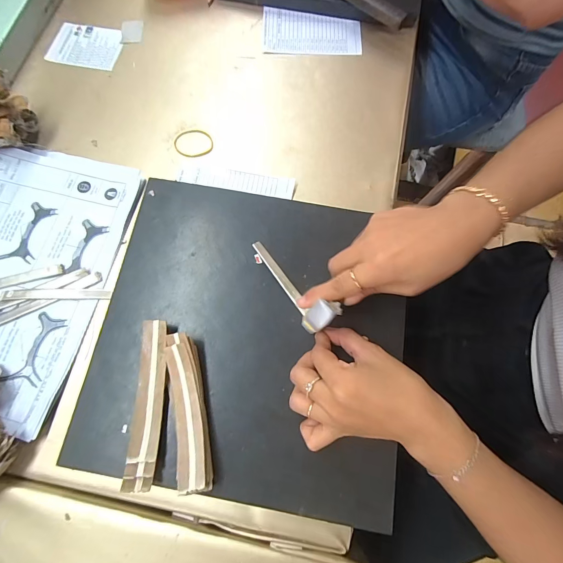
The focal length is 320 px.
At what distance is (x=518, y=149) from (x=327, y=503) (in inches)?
14.44

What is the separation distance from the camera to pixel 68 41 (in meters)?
0.456

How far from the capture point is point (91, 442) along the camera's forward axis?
309 mm

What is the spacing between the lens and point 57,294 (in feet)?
1.177

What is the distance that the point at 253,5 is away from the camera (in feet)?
1.535

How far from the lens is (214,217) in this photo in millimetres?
364

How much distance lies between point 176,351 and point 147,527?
162mm

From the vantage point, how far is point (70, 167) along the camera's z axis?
402 millimetres

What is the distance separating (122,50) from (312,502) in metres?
0.599

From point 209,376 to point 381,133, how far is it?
0.364m

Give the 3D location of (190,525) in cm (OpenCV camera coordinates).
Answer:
(-8.3, 22.4, 31.1)

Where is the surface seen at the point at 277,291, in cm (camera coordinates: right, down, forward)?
(-0.4, 1.0, 34.2)

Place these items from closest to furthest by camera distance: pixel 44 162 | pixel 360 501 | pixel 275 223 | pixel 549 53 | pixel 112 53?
1. pixel 360 501
2. pixel 275 223
3. pixel 44 162
4. pixel 112 53
5. pixel 549 53

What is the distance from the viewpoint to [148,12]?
46.6 centimetres

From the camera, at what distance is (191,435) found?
292mm

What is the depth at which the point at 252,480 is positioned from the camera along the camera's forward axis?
0.981ft

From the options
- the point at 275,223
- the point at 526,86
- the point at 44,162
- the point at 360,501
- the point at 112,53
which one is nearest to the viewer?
the point at 360,501

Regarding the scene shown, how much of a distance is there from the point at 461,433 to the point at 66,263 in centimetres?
42.0

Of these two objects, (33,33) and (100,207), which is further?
(33,33)

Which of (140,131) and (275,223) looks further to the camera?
(140,131)

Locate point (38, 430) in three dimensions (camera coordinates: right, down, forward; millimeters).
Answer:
(-234, 143, 325)

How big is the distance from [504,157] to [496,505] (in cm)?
29.4

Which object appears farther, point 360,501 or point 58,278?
point 58,278
